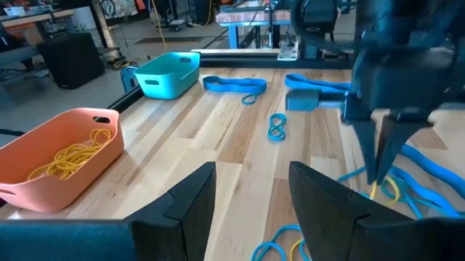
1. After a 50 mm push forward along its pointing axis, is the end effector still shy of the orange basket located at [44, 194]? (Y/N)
Y
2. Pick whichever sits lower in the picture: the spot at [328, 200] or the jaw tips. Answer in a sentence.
The spot at [328, 200] is lower in the picture.
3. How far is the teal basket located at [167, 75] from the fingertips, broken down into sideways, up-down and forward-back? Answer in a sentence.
That's 143 mm to the left, 3 mm up and 376 mm forward.
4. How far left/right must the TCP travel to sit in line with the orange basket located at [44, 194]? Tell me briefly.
From here, 211 mm to the left.
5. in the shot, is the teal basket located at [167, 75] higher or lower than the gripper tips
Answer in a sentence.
In the shot, the teal basket located at [167, 75] appears higher than the gripper tips.
